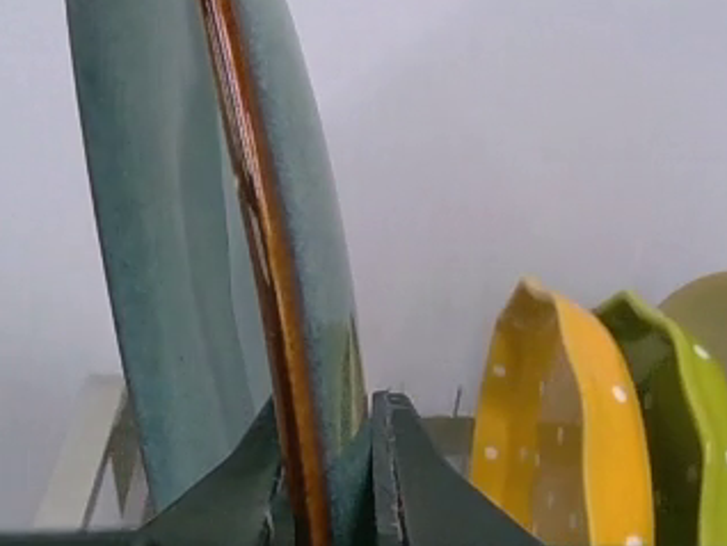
Depth of the spot at pixel (481, 309) from the viewer? (in cm) Digits only.
47.6
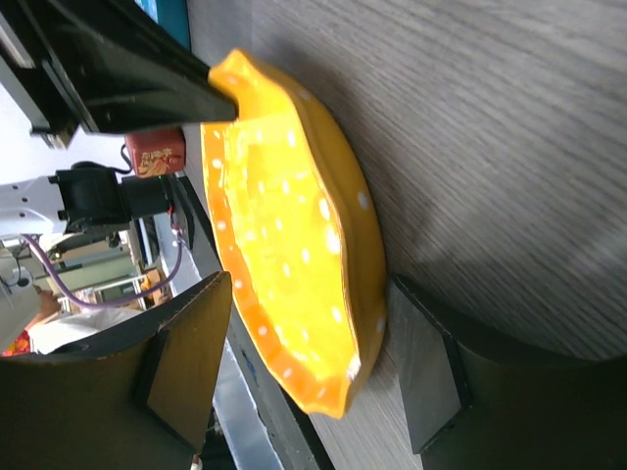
Depth of the spot at pixel (498, 128) from the viewer? (in cm) Digits only.
9.7
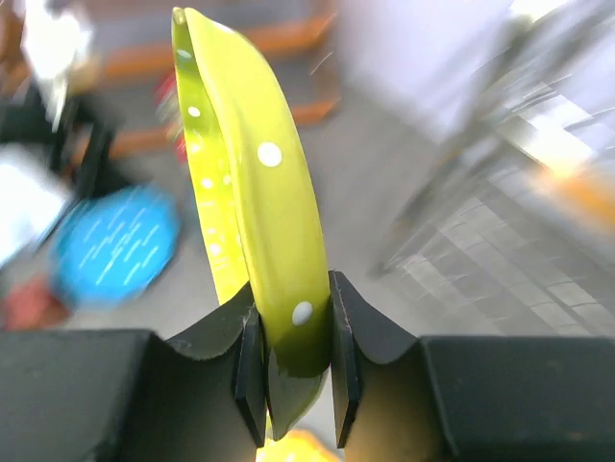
Depth of the spot at pixel (85, 313) from the viewer? (in cm) Digits only.
57.4
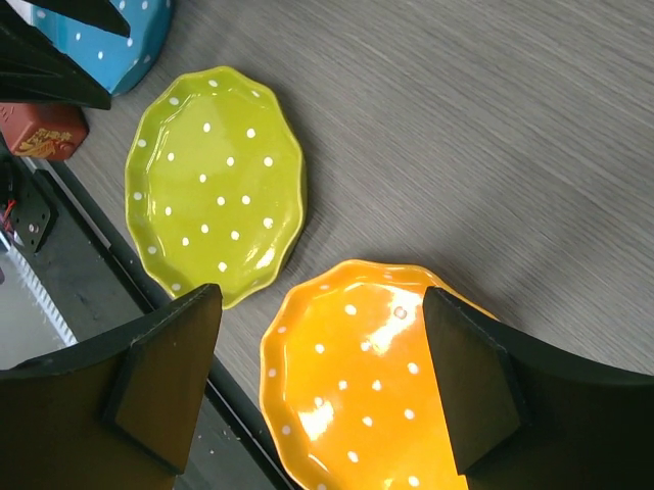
Depth of the spot at pixel (214, 111) from the viewer? (in cm) Digits only.
33.3
